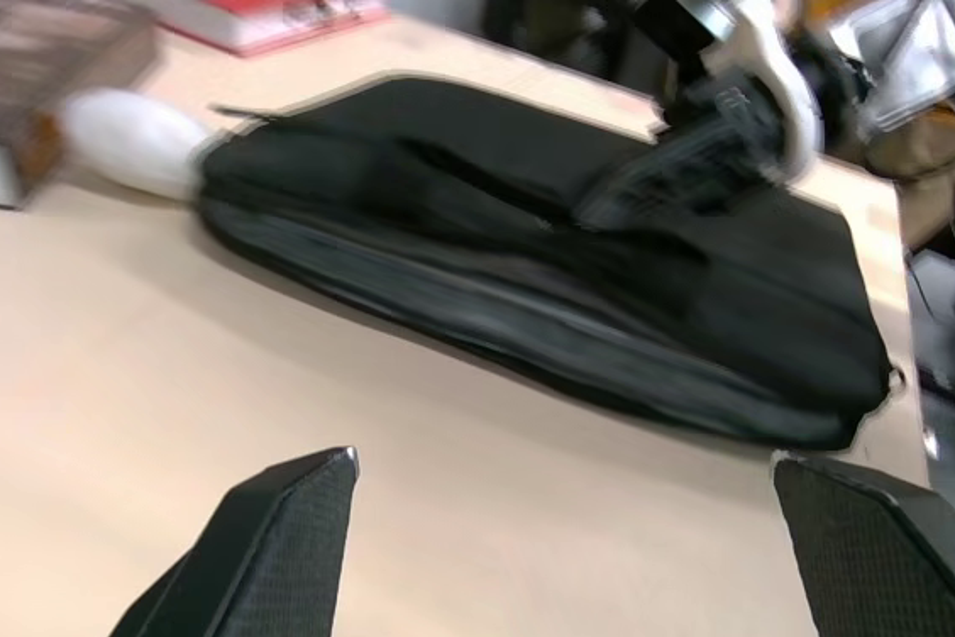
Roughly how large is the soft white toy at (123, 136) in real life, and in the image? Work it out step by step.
Actual size ~ 6.8 cm
Opposite edges: (60, 115), (193, 160)
Size in the image = sqrt((193 - 60)**2 + (160 - 115)**2) = 140 px
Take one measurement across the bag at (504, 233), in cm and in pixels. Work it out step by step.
Actual size ~ 35.7 cm
Opposite edges: (228, 138), (889, 366)
Size in the image = sqrt((889 - 228)**2 + (366 - 138)**2) = 699 px
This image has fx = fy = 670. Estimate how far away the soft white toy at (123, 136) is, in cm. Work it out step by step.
Distance = focal length * actual size / size in the image = 670 * 6.8 / 140 = 32.5 cm
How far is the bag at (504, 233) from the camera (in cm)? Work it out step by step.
Distance = focal length * actual size / size in the image = 670 * 35.7 / 699 = 34.2 cm
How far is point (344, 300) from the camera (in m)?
0.324
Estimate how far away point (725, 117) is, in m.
0.294
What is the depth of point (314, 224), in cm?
32.5
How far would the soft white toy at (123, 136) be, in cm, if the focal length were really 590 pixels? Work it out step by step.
Distance = focal length * actual size / size in the image = 590 * 6.8 / 140 = 28.7 cm
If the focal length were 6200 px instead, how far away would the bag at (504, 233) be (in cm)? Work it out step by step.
Distance = focal length * actual size / size in the image = 6200 * 35.7 / 699 = 316.7 cm
